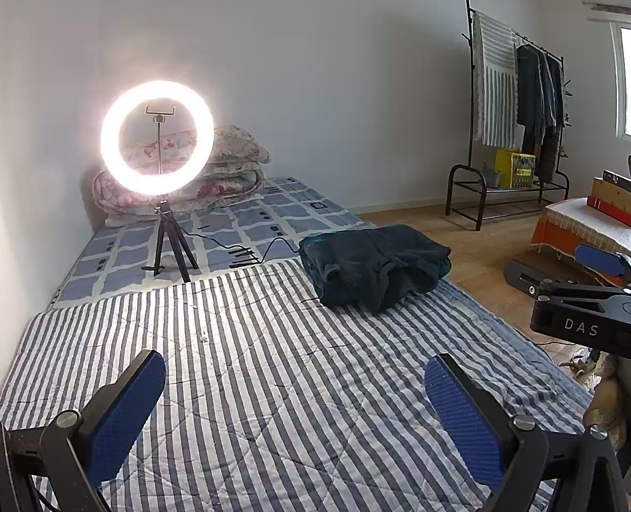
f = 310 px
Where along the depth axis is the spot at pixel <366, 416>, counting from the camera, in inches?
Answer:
Approximately 15.7 inches.
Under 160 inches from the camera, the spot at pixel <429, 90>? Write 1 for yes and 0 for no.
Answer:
1
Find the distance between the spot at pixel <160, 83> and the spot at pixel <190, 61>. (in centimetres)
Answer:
The distance is about 109.6 centimetres.
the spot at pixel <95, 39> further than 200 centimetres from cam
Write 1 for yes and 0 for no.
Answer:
0
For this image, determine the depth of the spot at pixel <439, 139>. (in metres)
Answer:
Close to 2.135 metres.
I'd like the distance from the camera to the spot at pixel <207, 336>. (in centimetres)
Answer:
Approximately 54.8 centimetres.
